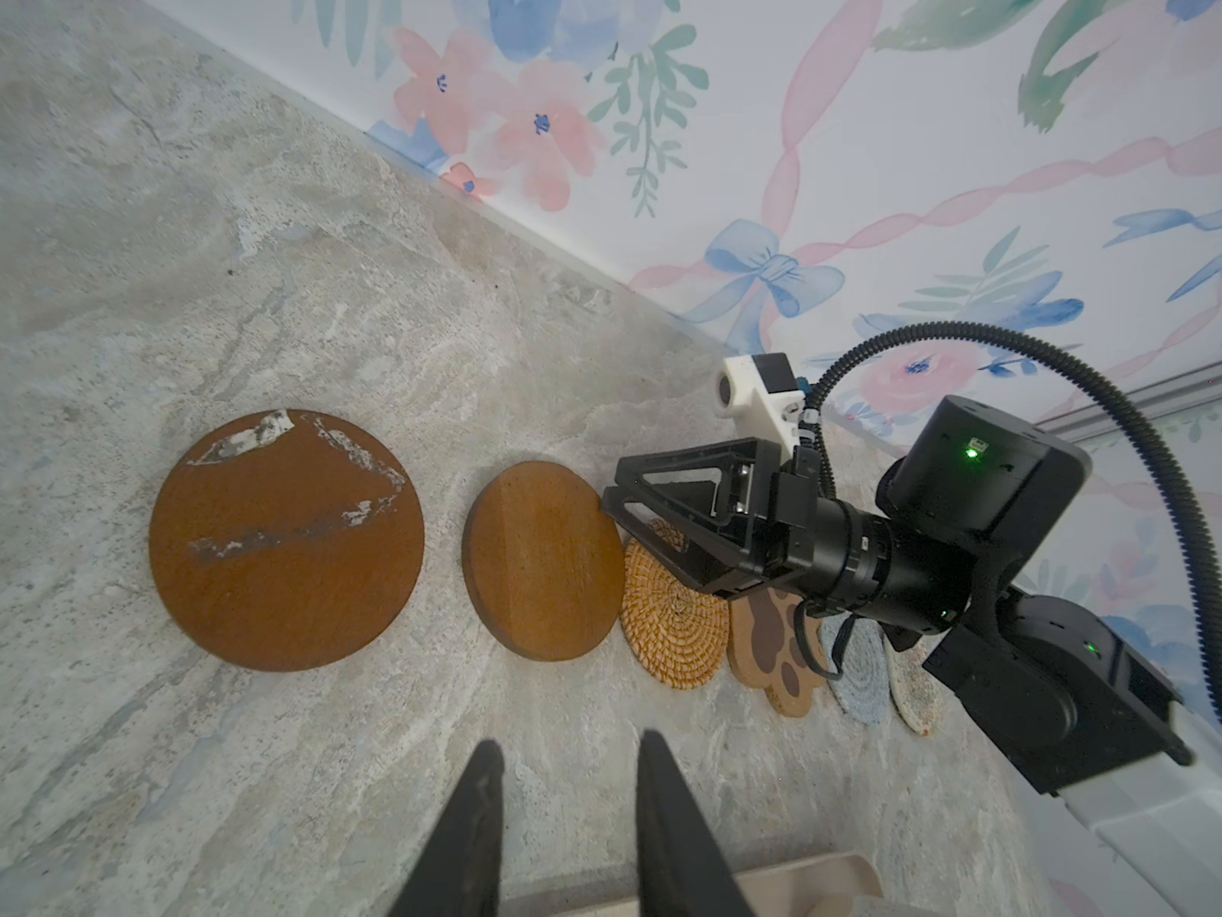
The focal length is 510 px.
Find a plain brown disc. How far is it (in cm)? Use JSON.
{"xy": [286, 517], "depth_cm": 22.6}
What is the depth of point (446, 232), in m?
0.347
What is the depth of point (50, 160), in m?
0.227
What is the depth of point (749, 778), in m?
0.352
